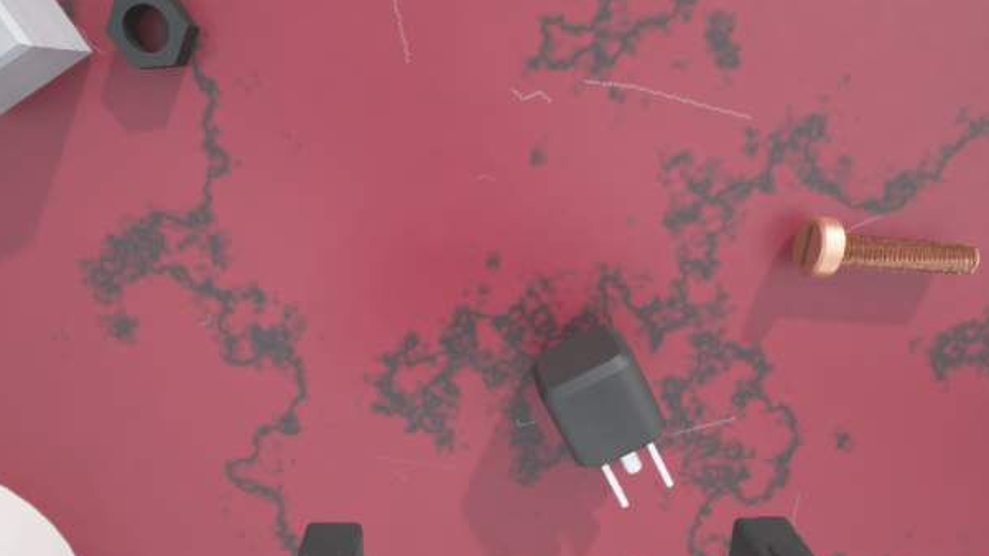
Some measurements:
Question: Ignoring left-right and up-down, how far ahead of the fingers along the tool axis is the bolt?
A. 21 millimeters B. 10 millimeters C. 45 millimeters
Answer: C. 45 millimeters

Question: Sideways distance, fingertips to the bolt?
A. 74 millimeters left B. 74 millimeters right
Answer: B. 74 millimeters right

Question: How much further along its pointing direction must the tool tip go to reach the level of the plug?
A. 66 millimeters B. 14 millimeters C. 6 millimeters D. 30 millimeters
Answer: D. 30 millimeters

